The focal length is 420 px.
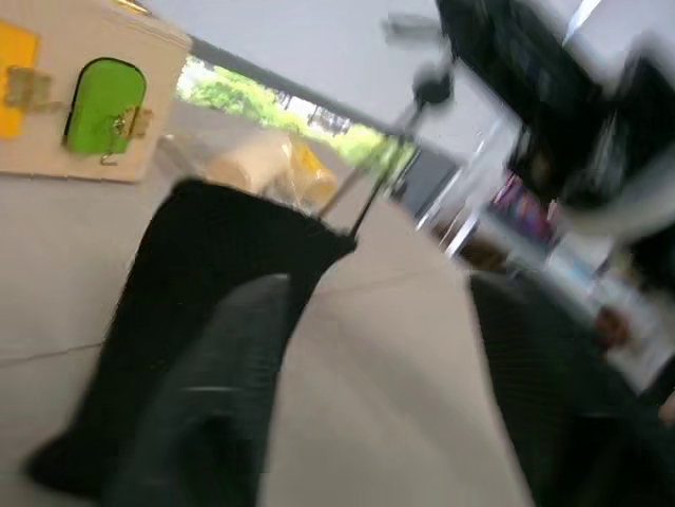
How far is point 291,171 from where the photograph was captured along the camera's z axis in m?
0.45

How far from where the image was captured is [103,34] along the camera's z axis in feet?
0.83

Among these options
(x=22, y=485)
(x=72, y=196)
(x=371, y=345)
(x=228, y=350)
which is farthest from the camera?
(x=371, y=345)

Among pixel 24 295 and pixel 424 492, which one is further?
pixel 424 492

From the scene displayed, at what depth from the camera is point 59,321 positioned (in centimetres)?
21.7

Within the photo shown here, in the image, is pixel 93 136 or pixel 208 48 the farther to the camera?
pixel 208 48

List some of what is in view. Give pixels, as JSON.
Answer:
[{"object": "pouch", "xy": [200, 307]}]

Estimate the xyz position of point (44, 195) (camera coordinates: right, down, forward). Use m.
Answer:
(-0.197, -0.041, 0.280)

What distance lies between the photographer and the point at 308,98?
0.87m

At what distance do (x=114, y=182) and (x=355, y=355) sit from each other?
0.24 meters

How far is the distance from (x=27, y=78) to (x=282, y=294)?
0.815 feet

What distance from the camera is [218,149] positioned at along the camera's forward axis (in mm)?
390

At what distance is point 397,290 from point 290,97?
1.823ft

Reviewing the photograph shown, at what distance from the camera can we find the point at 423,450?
0.951ft

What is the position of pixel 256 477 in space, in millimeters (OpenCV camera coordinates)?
(-14, 38, 71)

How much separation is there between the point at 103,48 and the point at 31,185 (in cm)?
10.5

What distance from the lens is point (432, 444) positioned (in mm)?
300

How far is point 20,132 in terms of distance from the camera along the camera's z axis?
0.26 m
